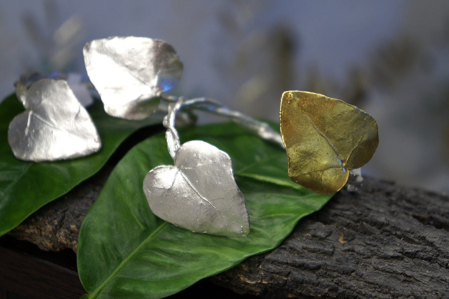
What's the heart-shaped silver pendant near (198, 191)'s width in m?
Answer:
About 0.023 m.
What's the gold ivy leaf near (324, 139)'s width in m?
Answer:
About 0.028 m.
